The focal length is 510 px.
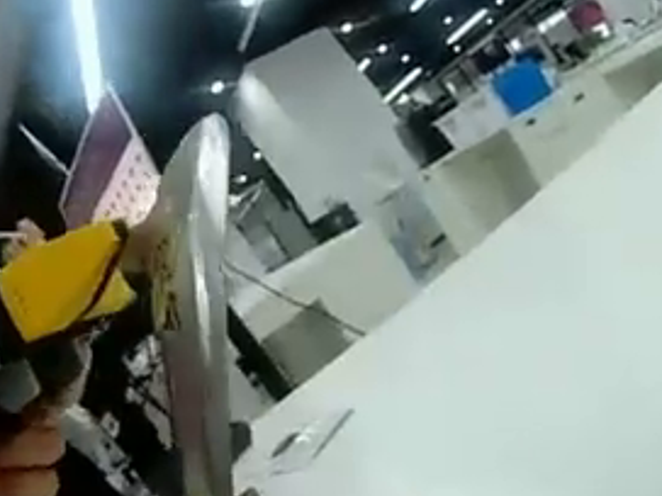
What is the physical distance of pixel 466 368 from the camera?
11.50 inches

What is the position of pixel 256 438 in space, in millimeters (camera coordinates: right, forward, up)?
(-59, 401, -157)

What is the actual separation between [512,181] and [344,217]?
1889 millimetres

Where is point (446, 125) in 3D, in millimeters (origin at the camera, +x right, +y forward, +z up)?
(782, 3331, 835)

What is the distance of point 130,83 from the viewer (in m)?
3.892

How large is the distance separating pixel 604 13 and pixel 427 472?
17.157 ft

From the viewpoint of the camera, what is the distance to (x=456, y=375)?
29.1cm

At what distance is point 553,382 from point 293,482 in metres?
0.162

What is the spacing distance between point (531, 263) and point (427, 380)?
14.9 cm

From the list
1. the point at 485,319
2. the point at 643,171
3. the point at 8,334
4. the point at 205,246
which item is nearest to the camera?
the point at 205,246

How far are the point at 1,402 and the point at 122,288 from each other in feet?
0.250

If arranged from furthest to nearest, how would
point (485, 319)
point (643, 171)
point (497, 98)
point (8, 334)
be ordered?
point (497, 98) > point (643, 171) > point (485, 319) > point (8, 334)

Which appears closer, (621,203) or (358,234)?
(621,203)

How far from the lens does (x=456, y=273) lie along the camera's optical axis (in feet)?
1.659

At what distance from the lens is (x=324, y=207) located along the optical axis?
486.0 centimetres

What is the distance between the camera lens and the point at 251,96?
4.875 m

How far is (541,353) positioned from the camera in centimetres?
25.2

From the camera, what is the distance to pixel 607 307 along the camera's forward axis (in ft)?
0.820

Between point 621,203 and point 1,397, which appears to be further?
point 621,203

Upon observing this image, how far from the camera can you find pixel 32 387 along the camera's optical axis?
6.56 inches

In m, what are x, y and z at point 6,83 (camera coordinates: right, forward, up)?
(-0.457, 0.630, 0.272)

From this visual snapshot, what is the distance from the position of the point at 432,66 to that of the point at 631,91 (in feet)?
10.489

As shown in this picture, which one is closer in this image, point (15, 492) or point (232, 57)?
point (15, 492)
